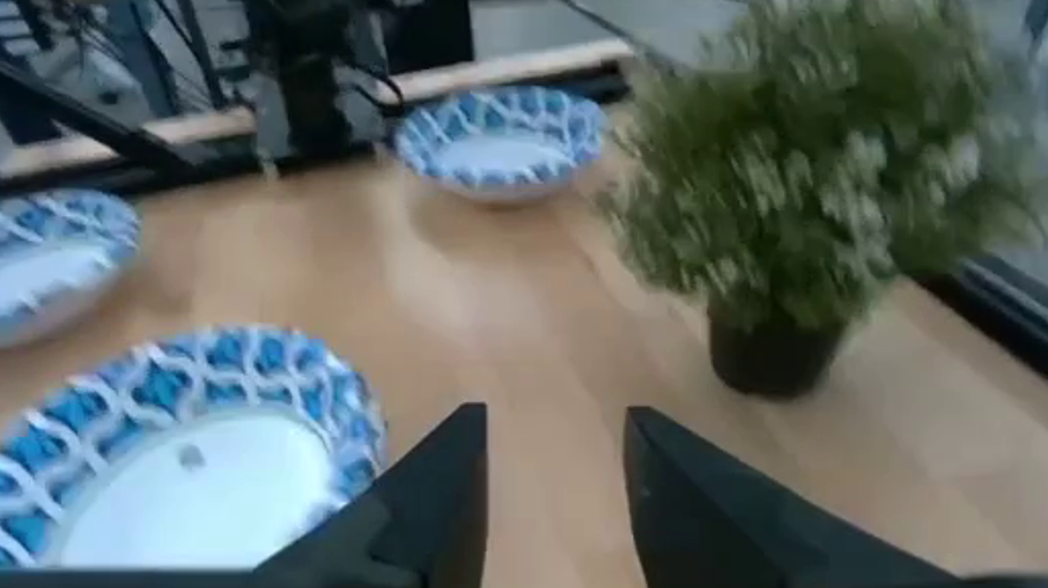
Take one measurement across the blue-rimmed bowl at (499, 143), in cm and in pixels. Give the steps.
Real size ~ 17.4 cm
Edge pixels: (395, 143), (601, 143)
Apparent size = 601 - 395 = 206 px
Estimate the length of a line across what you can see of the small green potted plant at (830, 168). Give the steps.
Real size ~ 11.7 cm
Edge pixels: (728, 35), (909, 272)
Apparent size = sqrt((909 - 728)**2 + (272 - 35)**2) = 298 px
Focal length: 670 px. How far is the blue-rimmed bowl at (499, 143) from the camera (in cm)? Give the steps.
Depth = focal length * real size / apparent size = 670 * 17.4 / 206 = 56.6 cm
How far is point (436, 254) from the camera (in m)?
0.510
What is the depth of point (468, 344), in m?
0.427
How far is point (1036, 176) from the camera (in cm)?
24.8
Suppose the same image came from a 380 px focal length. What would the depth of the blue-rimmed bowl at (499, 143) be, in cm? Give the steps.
Depth = focal length * real size / apparent size = 380 * 17.4 / 206 = 32.1 cm
